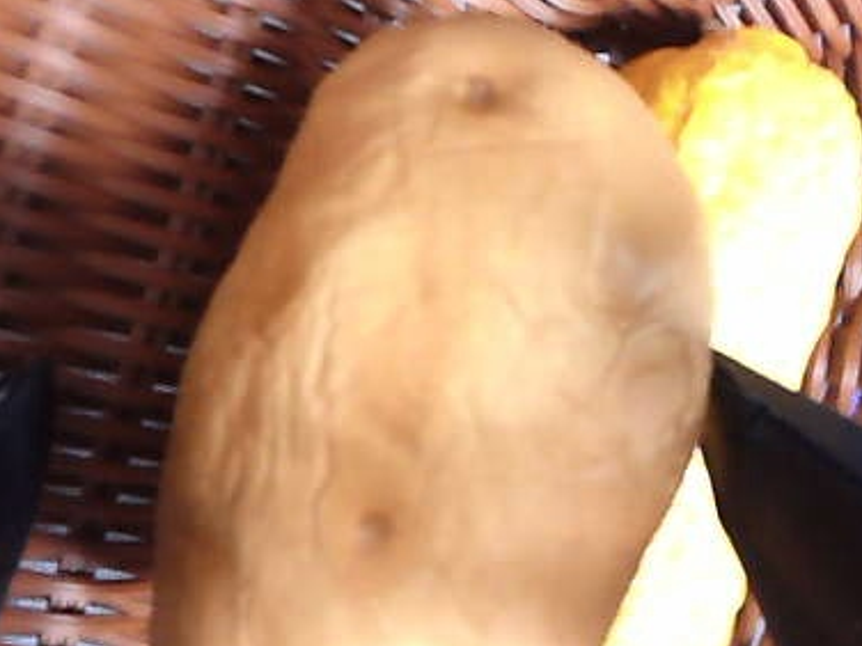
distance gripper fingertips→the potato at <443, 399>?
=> 3.4 cm
